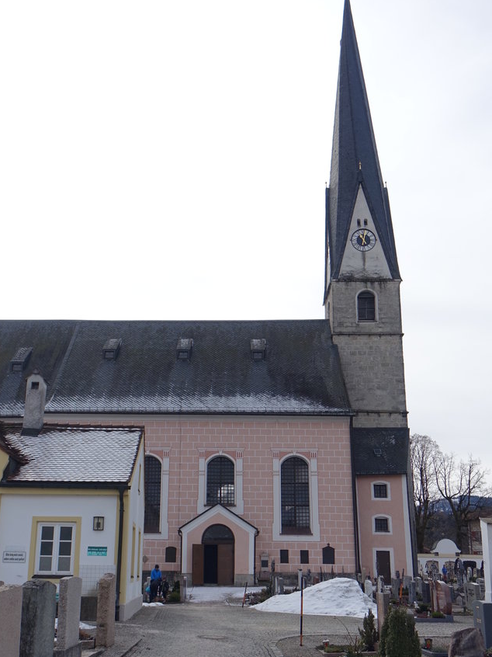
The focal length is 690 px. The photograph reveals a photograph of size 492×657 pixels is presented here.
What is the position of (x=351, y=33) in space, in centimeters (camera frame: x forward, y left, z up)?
(4452, -647, 1821)

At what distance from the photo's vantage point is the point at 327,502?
31852 millimetres

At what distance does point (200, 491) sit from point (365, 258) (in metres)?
15.5

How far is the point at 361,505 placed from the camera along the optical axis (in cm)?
3269

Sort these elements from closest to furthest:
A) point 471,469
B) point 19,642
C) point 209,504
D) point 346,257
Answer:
1. point 19,642
2. point 209,504
3. point 346,257
4. point 471,469

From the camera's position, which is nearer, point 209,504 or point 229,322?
point 209,504

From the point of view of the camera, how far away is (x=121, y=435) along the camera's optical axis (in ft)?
65.2

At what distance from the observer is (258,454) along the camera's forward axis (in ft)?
108

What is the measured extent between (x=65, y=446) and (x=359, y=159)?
2720 cm

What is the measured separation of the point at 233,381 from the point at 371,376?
280 inches

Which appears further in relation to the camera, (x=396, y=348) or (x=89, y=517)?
(x=396, y=348)

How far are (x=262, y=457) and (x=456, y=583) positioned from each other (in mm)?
12856

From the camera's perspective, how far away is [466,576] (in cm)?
3561

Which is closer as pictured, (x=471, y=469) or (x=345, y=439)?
(x=345, y=439)

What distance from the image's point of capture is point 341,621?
18.6 m

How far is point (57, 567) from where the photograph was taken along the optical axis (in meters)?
16.2

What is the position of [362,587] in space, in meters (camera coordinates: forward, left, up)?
(27.17, -4.63, -10.33)

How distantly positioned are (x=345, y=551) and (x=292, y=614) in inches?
434

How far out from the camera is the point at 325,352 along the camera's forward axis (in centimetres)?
3641

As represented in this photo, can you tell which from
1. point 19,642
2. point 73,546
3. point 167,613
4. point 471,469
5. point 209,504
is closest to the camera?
point 19,642

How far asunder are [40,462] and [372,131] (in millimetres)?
31180

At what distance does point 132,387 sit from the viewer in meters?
34.6

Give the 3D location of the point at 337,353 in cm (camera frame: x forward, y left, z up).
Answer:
(3625, -474, -134)
